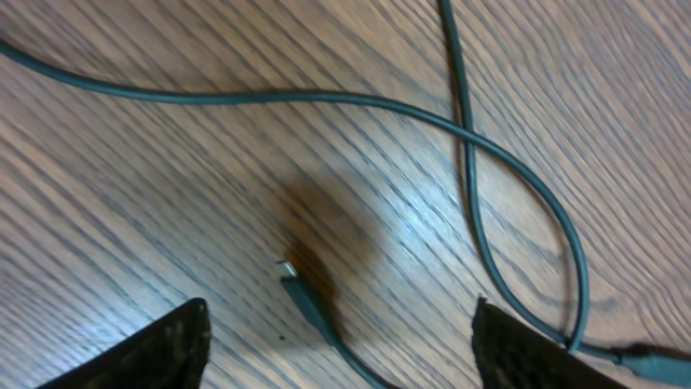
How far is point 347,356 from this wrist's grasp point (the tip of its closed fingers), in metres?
0.064

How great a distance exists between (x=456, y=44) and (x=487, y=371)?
0.115m

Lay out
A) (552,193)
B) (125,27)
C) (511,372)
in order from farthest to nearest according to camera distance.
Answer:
(552,193), (125,27), (511,372)

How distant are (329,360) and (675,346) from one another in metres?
0.170

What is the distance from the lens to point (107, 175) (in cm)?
13.0

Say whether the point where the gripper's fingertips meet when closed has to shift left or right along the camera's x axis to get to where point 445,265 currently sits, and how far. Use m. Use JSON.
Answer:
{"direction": "right", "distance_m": 0.043}

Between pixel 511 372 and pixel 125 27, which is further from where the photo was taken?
pixel 125 27

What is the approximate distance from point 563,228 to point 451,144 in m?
0.063

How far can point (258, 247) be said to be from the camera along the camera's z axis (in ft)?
0.460

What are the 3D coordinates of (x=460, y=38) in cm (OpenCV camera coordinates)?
(4.6, -6.3, 14.1)

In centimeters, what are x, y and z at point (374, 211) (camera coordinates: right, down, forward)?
(1.1, 0.7, 14.4)

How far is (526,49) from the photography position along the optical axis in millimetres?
145

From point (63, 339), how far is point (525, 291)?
0.192 meters

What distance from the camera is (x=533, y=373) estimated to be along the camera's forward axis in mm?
67

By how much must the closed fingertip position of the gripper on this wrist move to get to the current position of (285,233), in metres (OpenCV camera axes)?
(-0.023, -0.018, 0.046)

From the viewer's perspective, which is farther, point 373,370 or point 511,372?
point 373,370

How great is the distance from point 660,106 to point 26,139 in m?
0.259

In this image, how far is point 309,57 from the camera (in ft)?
0.442

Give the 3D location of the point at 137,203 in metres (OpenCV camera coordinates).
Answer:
(-0.080, 0.003, 0.133)

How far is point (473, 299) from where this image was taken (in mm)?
154

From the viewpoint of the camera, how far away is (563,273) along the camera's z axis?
15.9 centimetres

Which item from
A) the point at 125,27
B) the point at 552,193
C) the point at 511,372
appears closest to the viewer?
the point at 511,372

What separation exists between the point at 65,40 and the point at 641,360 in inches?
10.86

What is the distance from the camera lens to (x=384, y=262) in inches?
5.80

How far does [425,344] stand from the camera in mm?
154

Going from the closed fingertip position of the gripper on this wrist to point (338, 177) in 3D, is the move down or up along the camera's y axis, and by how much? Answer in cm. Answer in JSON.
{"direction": "up", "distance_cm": 4.1}
